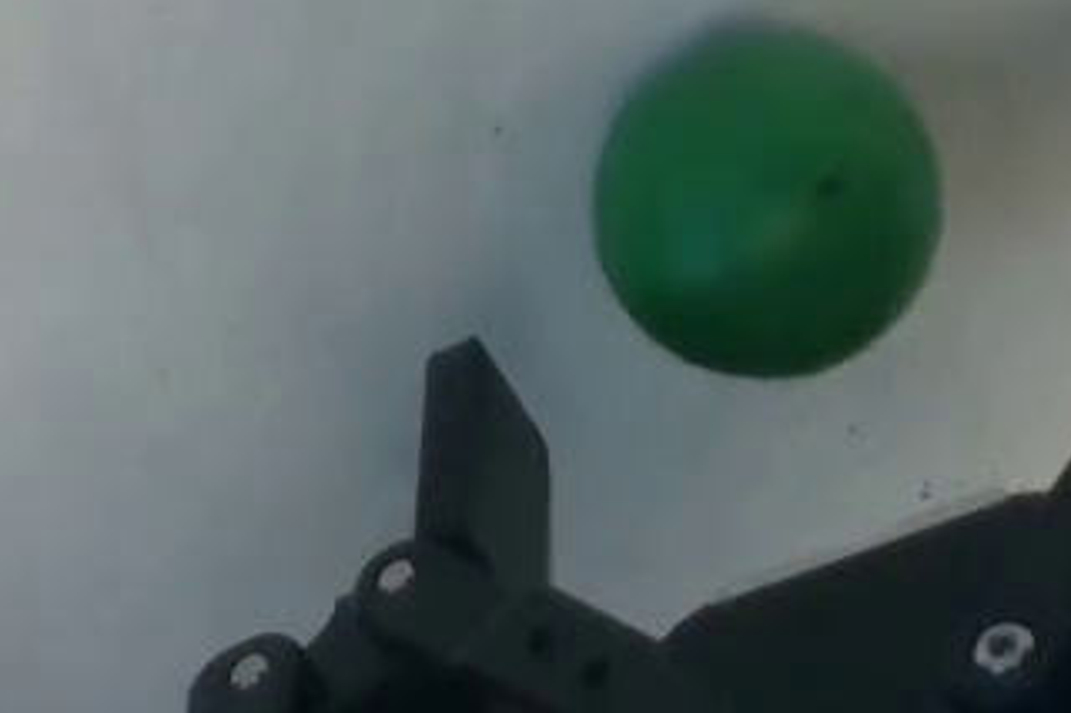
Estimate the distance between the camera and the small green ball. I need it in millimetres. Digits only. 238
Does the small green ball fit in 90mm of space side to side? Yes.
